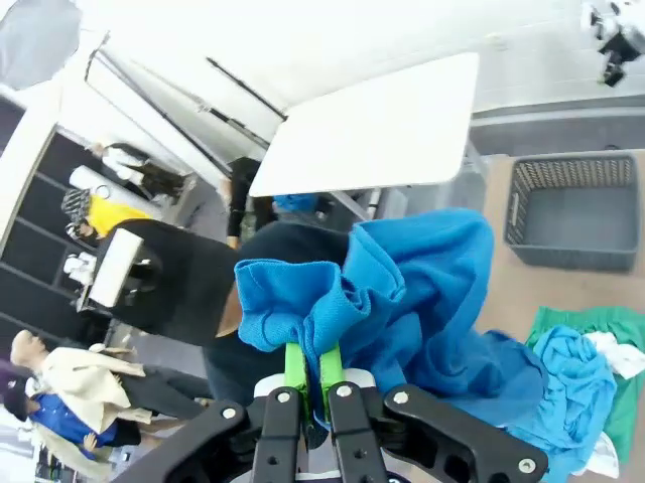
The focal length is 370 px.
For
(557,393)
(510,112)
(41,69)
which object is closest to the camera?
(557,393)

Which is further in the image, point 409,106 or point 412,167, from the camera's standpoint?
point 409,106

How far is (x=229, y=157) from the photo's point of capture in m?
4.31

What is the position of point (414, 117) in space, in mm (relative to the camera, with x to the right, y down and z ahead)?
(337, -467, 1244)

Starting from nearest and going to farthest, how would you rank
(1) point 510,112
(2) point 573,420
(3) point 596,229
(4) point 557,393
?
(2) point 573,420
(4) point 557,393
(3) point 596,229
(1) point 510,112

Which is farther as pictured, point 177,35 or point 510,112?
point 177,35

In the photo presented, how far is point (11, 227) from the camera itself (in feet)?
15.46

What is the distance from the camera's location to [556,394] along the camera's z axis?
1.686ft

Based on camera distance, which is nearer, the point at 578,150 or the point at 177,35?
the point at 578,150

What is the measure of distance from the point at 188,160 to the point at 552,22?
402.9cm

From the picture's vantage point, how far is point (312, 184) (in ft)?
4.92

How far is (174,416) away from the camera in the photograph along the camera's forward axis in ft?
6.79

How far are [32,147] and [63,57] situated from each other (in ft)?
18.13

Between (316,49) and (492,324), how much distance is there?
1.99 m

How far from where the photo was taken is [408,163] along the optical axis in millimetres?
1166

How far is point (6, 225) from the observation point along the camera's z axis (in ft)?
14.89

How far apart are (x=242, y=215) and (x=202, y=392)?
61.37 inches

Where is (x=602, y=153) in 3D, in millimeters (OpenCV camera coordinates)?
(597, -196, 596)

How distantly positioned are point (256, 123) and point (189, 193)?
2.67 metres

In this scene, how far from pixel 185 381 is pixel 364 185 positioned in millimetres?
1867

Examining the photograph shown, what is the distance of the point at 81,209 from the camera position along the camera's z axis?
7.099 ft

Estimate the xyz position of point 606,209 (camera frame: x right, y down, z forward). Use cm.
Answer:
(65.2, -8.2, 65.4)

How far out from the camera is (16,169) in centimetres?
460.0
